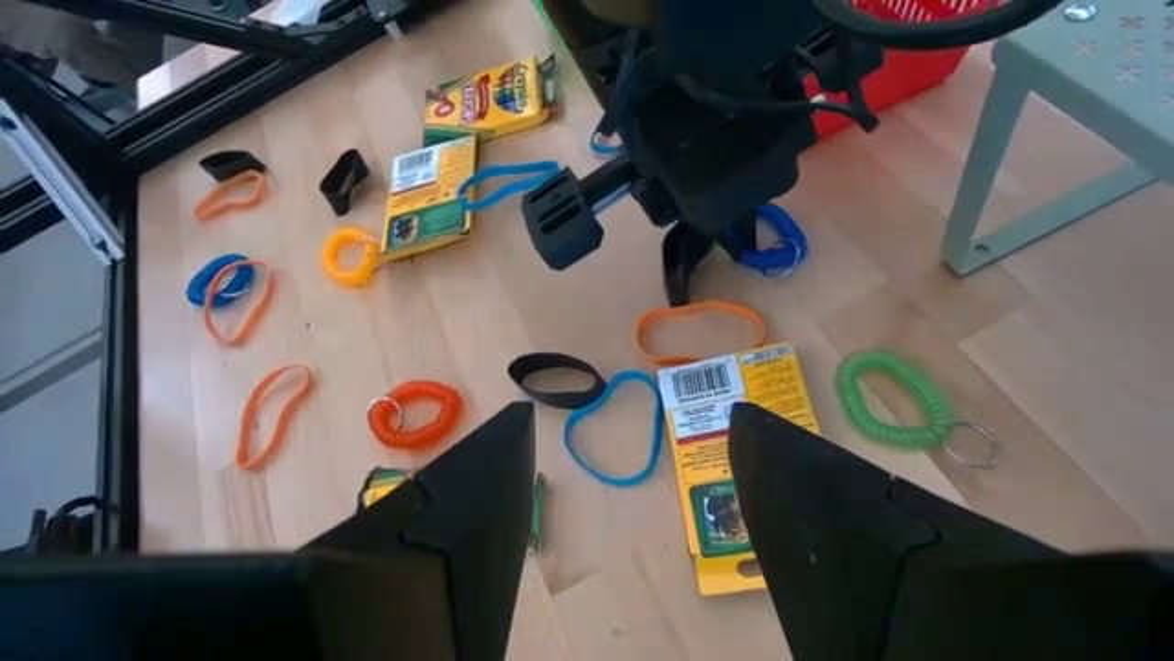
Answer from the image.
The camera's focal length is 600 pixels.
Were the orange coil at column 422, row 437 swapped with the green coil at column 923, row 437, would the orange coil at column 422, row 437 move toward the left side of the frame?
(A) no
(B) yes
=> A
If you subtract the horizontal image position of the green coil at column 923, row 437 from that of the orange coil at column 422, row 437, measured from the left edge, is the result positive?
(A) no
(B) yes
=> A
